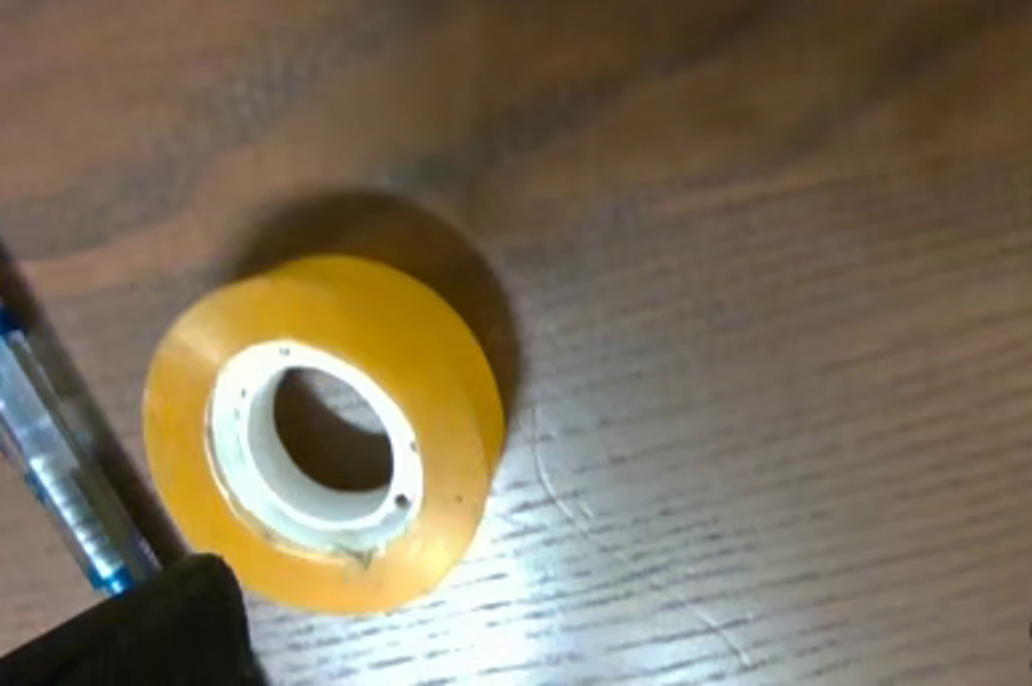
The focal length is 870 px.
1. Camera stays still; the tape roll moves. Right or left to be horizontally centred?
right
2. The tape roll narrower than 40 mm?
no
